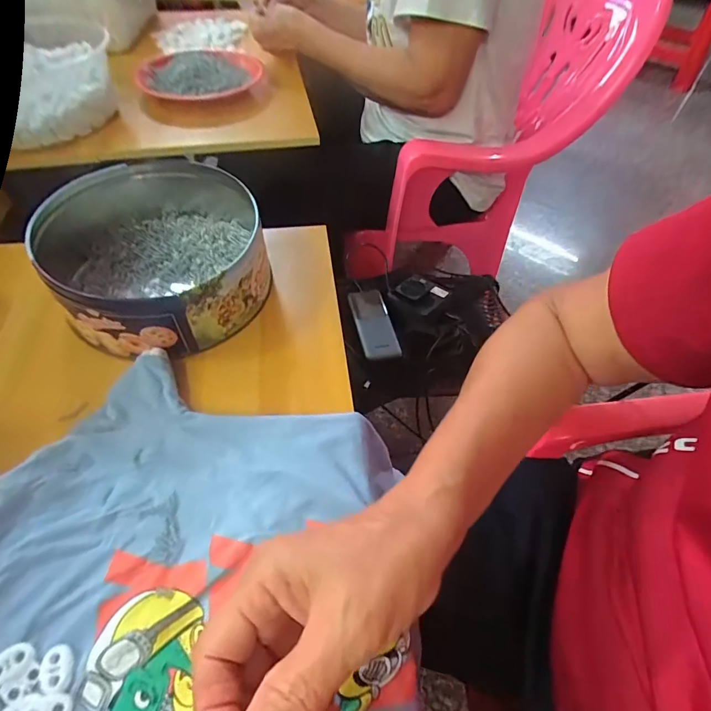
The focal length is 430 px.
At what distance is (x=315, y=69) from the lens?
0.753m

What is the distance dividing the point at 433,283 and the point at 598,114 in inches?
13.87

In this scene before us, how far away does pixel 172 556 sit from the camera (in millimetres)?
270

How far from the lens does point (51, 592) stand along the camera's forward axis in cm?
25.4

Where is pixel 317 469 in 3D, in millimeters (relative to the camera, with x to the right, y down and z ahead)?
(-27, 80, 300)

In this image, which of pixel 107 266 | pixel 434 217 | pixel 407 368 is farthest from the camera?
pixel 434 217

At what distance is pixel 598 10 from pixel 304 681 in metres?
0.969

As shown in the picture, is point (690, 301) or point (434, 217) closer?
point (690, 301)

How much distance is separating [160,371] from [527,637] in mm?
372

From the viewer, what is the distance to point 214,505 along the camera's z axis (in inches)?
11.40

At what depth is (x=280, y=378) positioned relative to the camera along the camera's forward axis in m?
0.377

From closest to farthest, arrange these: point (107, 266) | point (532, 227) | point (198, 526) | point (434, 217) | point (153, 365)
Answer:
1. point (198, 526)
2. point (153, 365)
3. point (107, 266)
4. point (434, 217)
5. point (532, 227)

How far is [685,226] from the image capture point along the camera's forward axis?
240mm

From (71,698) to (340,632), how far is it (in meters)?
0.172

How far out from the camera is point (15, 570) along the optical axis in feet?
0.850

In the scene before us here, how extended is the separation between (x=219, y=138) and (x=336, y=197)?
0.244 metres

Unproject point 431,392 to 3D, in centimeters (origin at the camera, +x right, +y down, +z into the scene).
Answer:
(10.6, 5.2, 59.3)

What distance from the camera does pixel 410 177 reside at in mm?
710

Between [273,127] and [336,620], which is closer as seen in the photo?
[336,620]

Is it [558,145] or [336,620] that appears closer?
[336,620]

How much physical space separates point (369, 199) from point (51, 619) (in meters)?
0.745

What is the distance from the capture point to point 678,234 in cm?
24.2

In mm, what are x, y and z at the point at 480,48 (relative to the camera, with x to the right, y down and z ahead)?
(200, -492, 683)
